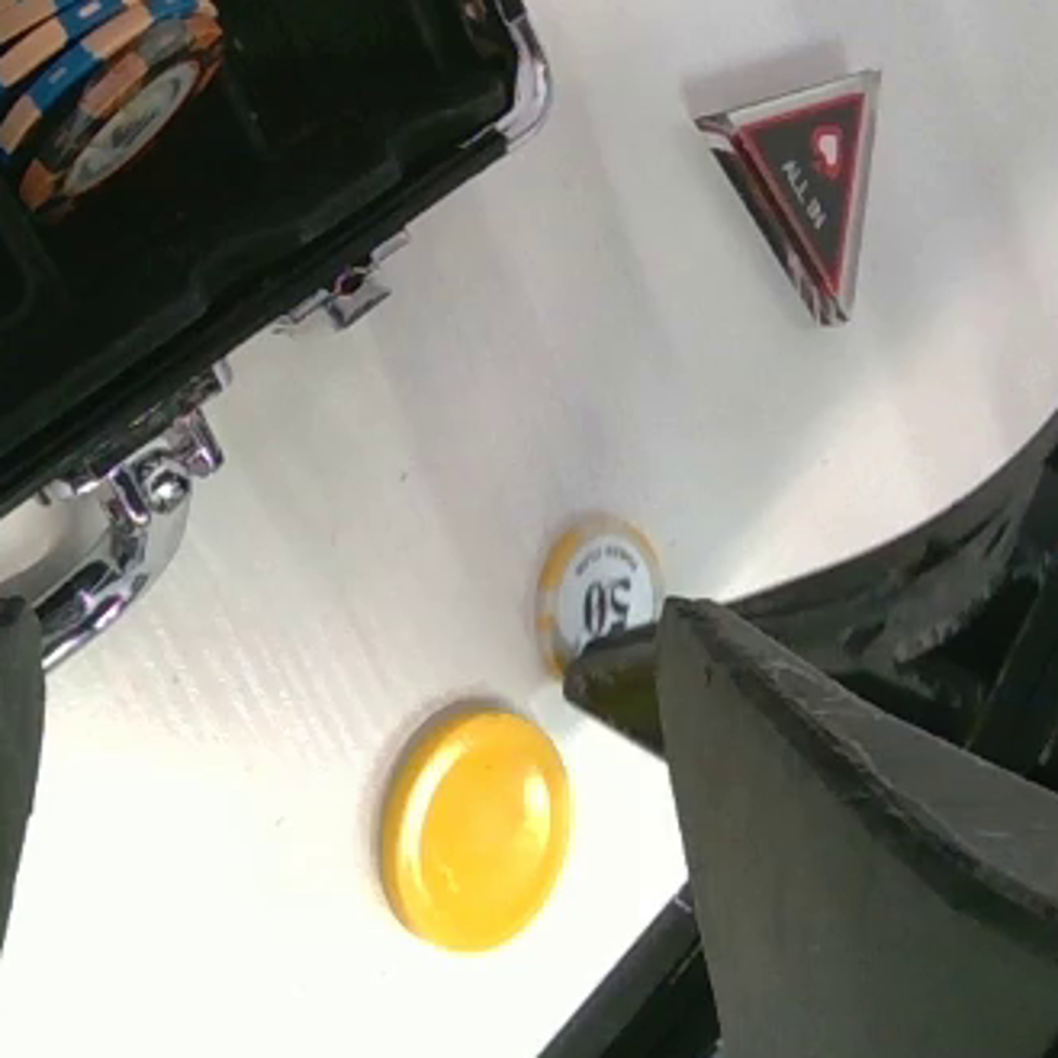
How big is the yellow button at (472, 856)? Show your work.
True span ≈ 4.9 cm
Opposite edges: (459, 950), (493, 711)
Apparent span = √((493 - 459)² + (950 - 711)²) = 241 px
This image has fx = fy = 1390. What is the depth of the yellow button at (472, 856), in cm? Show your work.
Depth = focal length · true span / apparent span = 1390 · 4.9 / 241 = 28.3 cm
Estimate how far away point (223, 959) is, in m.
0.252
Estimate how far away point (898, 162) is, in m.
0.387
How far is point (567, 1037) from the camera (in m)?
0.320
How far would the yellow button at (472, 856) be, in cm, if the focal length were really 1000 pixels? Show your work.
Depth = focal length · true span / apparent span = 1000 · 4.9 / 241 = 20.3 cm
